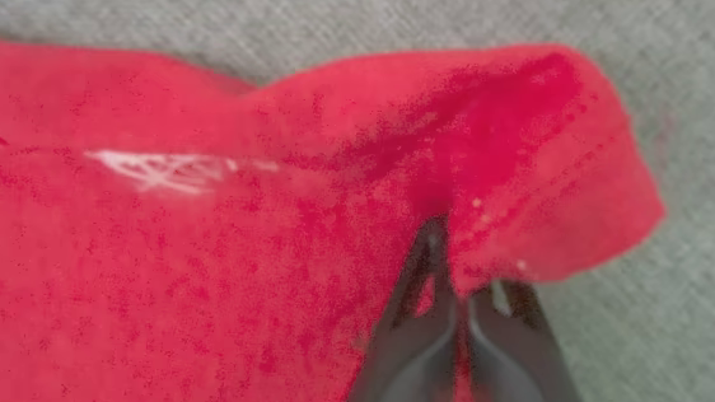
Can you measure point x=293, y=173 to point x=0, y=20 in cm? A rough figure will do.
Answer: Straight-line distance, point x=293, y=173 to point x=0, y=20: 5 centimetres.
Estimate the distance from the camera to point x=59, y=249. I need it in cm. A rough figure will do.
Answer: The camera depth at point x=59, y=249 is 11 centimetres.
Along the viewing direction, how far away is point x=293, y=173 in cm? A rough figure will do.
Answer: Point x=293, y=173 is at a depth of 10 centimetres.
What depth does the camera see point x=55, y=126 at in cm? A rough figure will do.
Answer: The image puts point x=55, y=126 at a depth of 10 centimetres.
how far away is point x=181, y=218 from the camera in this shot
I need it in cm. A rough figure will do.
Answer: Along the camera's viewing axis, point x=181, y=218 is 11 centimetres out.
How far is point x=0, y=20 from me, looking through this camera in cm? A rough figure will do.
Answer: The distance between the lens and point x=0, y=20 is 11 centimetres.
